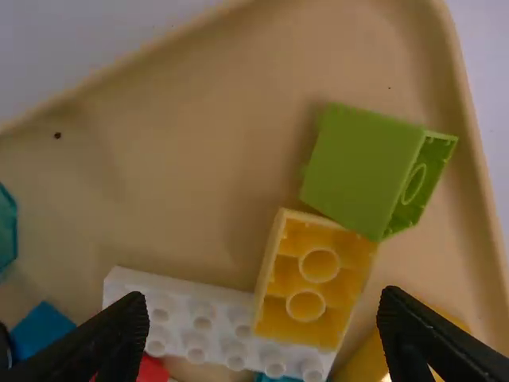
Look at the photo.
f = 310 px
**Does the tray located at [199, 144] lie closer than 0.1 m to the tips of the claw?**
yes

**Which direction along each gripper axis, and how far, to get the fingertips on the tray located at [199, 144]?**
left 0.023 m; up 0.040 m; forward 0.038 m

